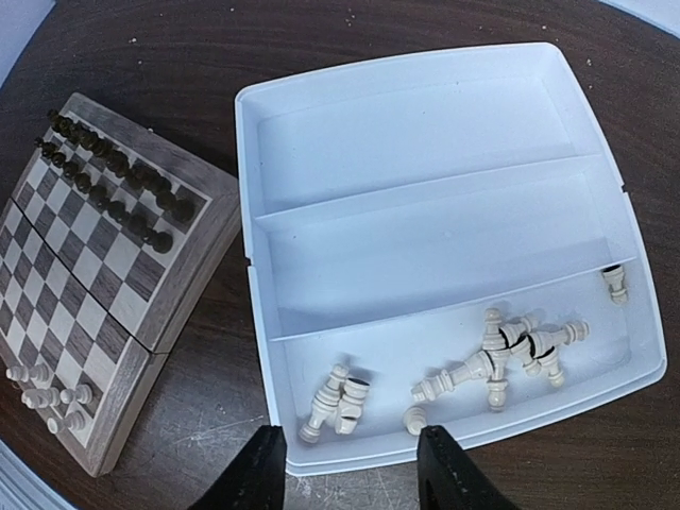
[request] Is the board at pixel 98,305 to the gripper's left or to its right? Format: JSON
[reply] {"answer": "left"}
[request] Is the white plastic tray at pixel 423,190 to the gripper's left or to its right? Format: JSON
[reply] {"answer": "right"}
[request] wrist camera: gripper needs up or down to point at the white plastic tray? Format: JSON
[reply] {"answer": "up"}
